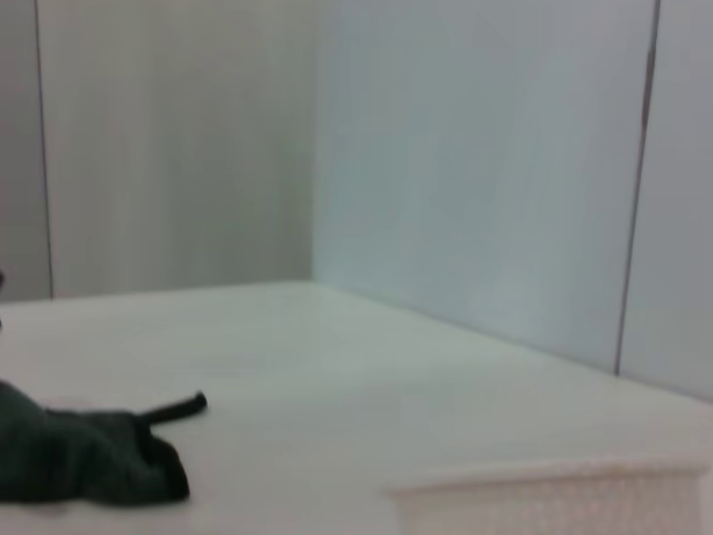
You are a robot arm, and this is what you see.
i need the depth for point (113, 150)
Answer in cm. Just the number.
147.9
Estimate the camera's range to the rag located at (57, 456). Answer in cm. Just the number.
34.8
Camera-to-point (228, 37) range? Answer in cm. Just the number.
118.2
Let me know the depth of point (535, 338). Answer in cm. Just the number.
62.9
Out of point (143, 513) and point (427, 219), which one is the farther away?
point (427, 219)
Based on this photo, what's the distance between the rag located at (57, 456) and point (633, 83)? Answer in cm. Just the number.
42.1
